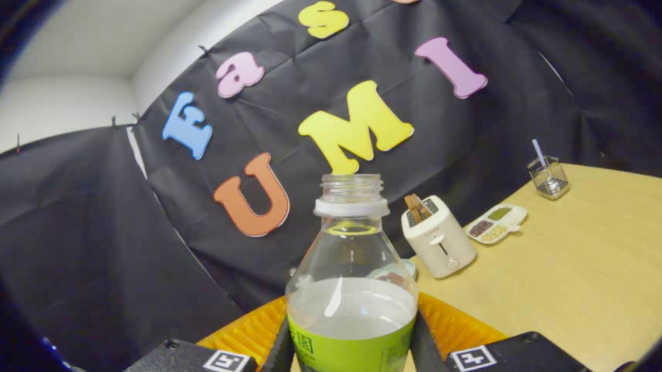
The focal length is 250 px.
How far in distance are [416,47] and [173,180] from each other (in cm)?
123.0

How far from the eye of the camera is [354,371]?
0.08 m

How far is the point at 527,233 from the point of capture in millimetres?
455

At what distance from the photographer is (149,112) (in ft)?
3.44

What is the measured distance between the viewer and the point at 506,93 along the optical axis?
69.2 centimetres

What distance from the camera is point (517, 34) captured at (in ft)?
1.98

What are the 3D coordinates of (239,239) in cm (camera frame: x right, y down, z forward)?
(-39.0, 25.4, 97.6)

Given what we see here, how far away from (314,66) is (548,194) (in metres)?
0.94

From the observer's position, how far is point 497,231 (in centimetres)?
49.1

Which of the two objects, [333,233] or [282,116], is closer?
[333,233]

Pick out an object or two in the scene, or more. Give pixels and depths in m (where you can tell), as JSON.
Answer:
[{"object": "uncapped bottle", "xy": [351, 310], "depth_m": 0.087}, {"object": "orange coaster", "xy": [462, 326], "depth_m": 0.083}, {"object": "wooden table", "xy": [593, 279]}]

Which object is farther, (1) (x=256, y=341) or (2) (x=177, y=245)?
(2) (x=177, y=245)

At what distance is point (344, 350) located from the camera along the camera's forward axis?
8.1cm

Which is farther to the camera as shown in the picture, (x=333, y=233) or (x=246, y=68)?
(x=246, y=68)

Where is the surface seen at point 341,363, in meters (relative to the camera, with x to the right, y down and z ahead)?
(0.002, 0.088, 0.081)

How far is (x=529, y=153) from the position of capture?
2.286 ft

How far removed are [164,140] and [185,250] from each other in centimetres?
63.1
